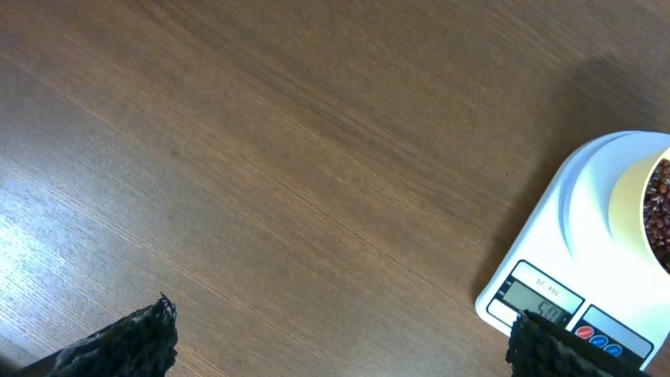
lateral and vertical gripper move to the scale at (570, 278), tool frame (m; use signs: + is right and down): [0.19, 0.12]
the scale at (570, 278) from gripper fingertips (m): 0.29
